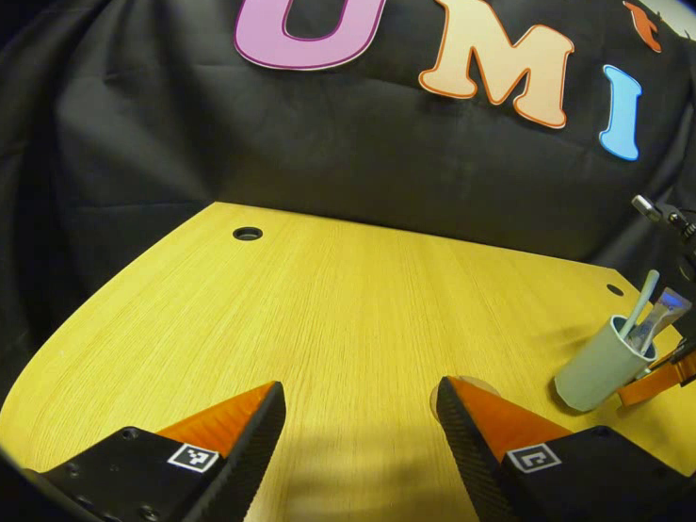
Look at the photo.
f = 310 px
Tell me the distance from the viewpoint to the cup @ [596, 375]. Tell me briefly. Along the camera's viewing axis, the cup @ [596, 375] is 21.4 centimeters out.
Report the point-to-point distance between the wooden table @ [328, 318] and the cup @ [596, 375]. Tell me briefly. The Euclidean distance from the wooden table @ [328, 318] to the cup @ [596, 375] measures 32.2 centimeters.
What is the depth value of the wooden table @ [328, 318]? Tell me briefly. From where the picture was taken, the wooden table @ [328, 318] is about 35.8 centimeters away.
Measured from the camera, is point [312, 125] farther than point [167, 327]? yes
